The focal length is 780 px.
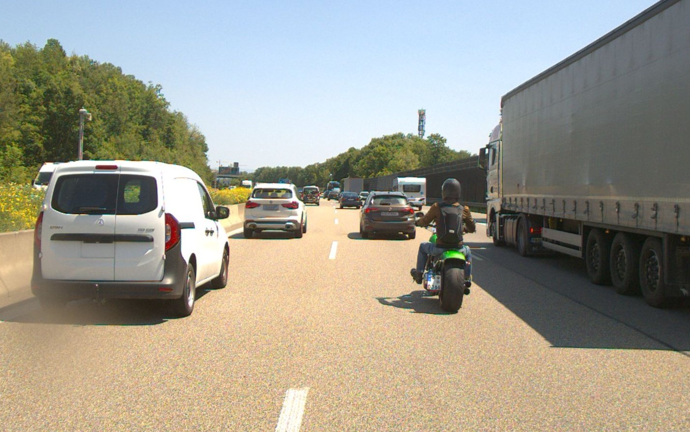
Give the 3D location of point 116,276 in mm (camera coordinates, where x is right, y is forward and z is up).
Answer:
(-2337, 7885, -589)

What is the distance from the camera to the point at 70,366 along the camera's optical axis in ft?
21.8

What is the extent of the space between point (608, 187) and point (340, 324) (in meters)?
5.89

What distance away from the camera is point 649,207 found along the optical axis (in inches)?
432

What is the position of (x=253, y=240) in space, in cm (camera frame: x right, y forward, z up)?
(-279, 2349, -71)

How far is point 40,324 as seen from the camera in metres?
8.59

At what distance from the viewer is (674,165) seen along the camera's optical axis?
10.2 meters

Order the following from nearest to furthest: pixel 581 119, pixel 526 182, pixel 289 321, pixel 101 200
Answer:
1. pixel 101 200
2. pixel 289 321
3. pixel 581 119
4. pixel 526 182

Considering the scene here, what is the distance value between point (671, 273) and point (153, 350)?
6.95 metres

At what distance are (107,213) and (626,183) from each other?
25.8ft

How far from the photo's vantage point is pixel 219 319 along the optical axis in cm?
930

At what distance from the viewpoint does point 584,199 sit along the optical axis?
14.1m

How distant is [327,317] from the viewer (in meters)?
9.51

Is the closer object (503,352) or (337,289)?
(503,352)

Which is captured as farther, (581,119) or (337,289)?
(581,119)

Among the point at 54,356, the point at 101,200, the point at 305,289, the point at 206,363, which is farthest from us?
the point at 305,289

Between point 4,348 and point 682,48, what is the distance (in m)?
8.63

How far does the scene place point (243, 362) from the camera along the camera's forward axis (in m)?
7.13

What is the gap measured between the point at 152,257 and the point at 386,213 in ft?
54.0

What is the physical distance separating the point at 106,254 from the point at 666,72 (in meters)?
7.53

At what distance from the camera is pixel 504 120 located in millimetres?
21464

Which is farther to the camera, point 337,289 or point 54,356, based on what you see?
point 337,289

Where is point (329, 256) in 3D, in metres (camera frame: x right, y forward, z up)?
(-0.37, 18.05, -0.90)
